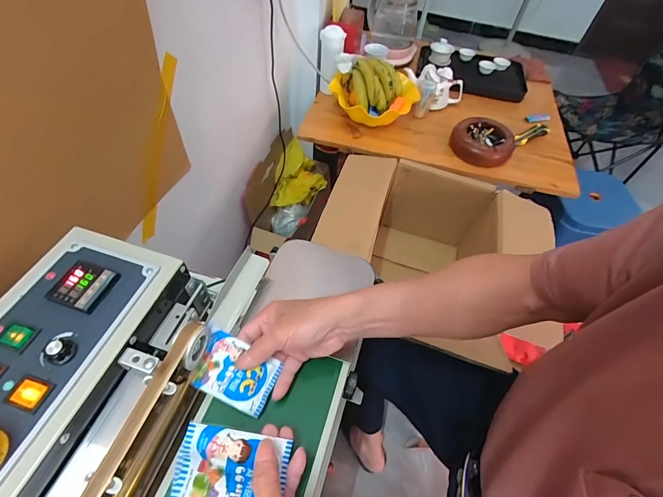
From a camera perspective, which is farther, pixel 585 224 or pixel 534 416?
pixel 585 224

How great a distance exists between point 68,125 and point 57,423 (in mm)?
478

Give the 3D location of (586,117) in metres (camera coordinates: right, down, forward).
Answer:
(1.174, -0.604, 1.581)

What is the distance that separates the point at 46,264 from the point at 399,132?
34.52 inches

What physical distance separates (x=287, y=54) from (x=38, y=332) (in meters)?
0.841

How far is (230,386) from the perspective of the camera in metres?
0.385

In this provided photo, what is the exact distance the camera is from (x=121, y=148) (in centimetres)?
60.6

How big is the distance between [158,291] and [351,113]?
73.4 cm

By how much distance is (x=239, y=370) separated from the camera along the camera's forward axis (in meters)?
0.390

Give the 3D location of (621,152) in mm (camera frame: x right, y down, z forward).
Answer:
(1326, -438, 1570)

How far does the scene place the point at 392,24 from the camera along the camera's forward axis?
3.866ft

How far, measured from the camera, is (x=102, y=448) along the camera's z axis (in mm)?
299

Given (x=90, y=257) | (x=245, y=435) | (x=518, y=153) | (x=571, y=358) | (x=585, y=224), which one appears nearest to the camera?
(x=571, y=358)

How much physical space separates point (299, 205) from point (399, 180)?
1.411ft

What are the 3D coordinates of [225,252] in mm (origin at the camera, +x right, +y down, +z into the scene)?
(-384, 13, 1248)

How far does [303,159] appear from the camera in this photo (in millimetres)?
1180

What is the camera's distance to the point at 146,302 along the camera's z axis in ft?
1.178

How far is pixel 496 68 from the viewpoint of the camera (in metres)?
1.208

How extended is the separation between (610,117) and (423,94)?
1151 millimetres

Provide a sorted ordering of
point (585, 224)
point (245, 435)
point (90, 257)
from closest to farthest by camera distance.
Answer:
point (245, 435), point (90, 257), point (585, 224)

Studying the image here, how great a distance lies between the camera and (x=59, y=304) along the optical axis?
1.099 ft

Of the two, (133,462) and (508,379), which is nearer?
(133,462)

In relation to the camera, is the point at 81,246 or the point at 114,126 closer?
the point at 81,246
